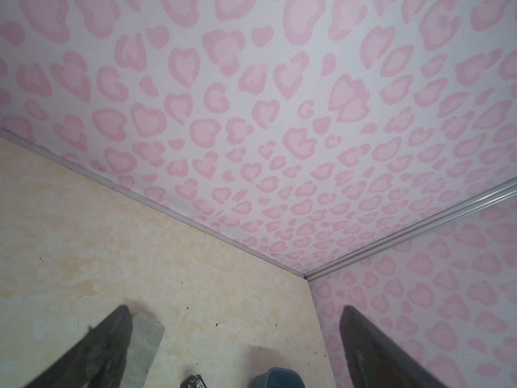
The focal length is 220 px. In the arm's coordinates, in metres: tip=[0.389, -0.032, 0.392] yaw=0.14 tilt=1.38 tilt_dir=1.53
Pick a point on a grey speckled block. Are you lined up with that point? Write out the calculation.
Grey speckled block: at (146, 343)
Where the gripper would land if it went straight down: below the image
Offset right in the image ≈ 0.123 m
Offset up in the image ≈ 0.086 m
Image right, in the arm's axes = (cos(yaw), sin(yaw)) = (cos(0.14), sin(0.14)) = (0.990, 0.140)
Image up, in the arm's axes = (-sin(yaw), cos(yaw)) = (-0.140, 0.990)
Move = offset right × image right + offset up × image up = 0.123 × (0.990, 0.140) + 0.086 × (-0.140, 0.990) = (0.110, 0.102) m
Goal = tip + move = (0.389, -0.032) + (0.110, 0.102) = (0.499, 0.070) m
Distance to move = √(0.110² + 0.102²) = 0.150 m
Lined up (within 0.02 m)? 0.150 ≥ 0.02, so no
